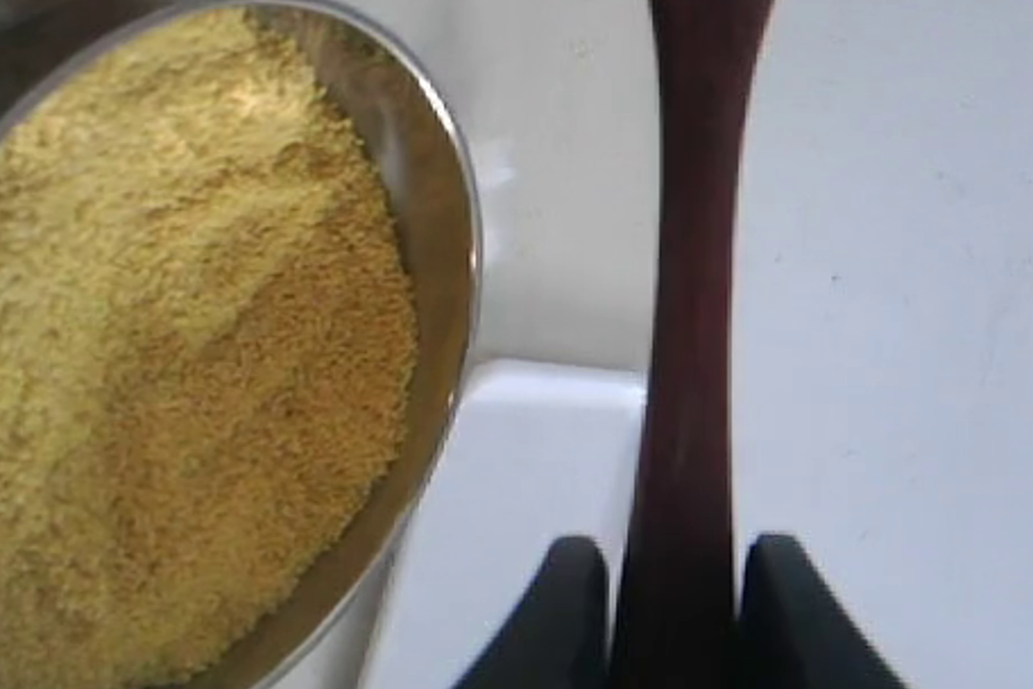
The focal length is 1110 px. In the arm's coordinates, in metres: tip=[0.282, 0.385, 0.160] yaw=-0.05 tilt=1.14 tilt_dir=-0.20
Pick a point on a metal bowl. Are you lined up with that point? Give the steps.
Metal bowl: pixel (12, 66)
Going straight down, the gripper lands: left of the picture
Offset right in the picture ≈ 0.019 m
Offset up in the picture ≈ 0.039 m
Picture right, in the arm's axes = (cos(yaw), sin(yaw)) = (cos(-0.05), sin(-0.05)) = (0.999, -0.050)
Picture up, in the arm's axes = (-sin(yaw), cos(yaw)) = (0.050, 0.999)
Move = offset right × picture right + offset up × picture up = 0.019 × (0.999, -0.050) + 0.039 × (0.050, 0.999) = (0.021, 0.038) m
Goal = tip + move = (0.282, 0.385) + (0.021, 0.038) = (0.303, 0.423) m
Length of the move = √(0.021² + 0.038²) = 0.043 m
Lined up (within 0.02 m)? 0.043 ≥ 0.02, so no
